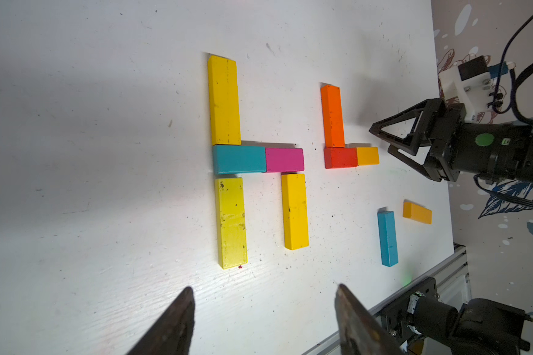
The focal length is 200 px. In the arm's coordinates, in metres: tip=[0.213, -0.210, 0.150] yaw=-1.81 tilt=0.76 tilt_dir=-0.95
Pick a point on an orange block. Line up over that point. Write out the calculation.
Orange block: pixel (329, 91)
Where the gripper would land: (193, 241)
Gap right in the picture ≈ 0.188 m
Gap up in the picture ≈ 0.190 m
Picture right, in the arm's axes = (cos(yaw), sin(yaw)) = (cos(-1.81), sin(-1.81)) = (-0.237, -0.972)
Picture up, in the arm's axes = (-sin(yaw), cos(yaw)) = (0.972, -0.237)
Move = gap right * picture right + gap up * picture up = 0.188 * (-0.237, -0.972) + 0.190 * (0.972, -0.237) = (0.140, -0.228) m
Goal = tip + move = (0.213, -0.210) + (0.140, -0.228) = (0.353, -0.438) m
Length of the move = sqrt(0.140^2 + (-0.228)^2) = 0.268 m
Already lined up (within 0.02 m)? 0.268 >= 0.02, so no
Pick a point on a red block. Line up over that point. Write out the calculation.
Red block: pixel (340, 157)
Where the gripper would land: (193, 241)
Gap right in the picture ≈ 0.207 m
Gap up in the picture ≈ 0.098 m
Picture right, in the arm's axes = (cos(yaw), sin(yaw)) = (cos(-1.81), sin(-1.81)) = (-0.237, -0.972)
Picture up, in the arm's axes = (-sin(yaw), cos(yaw)) = (0.972, -0.237)
Move = gap right * picture right + gap up * picture up = 0.207 * (-0.237, -0.972) + 0.098 * (0.972, -0.237) = (0.046, -0.224) m
Goal = tip + move = (0.213, -0.210) + (0.046, -0.224) = (0.259, -0.434) m
Length of the move = sqrt(0.046^2 + (-0.224)^2) = 0.229 m
Already lined up (within 0.02 m)? 0.229 >= 0.02, so no
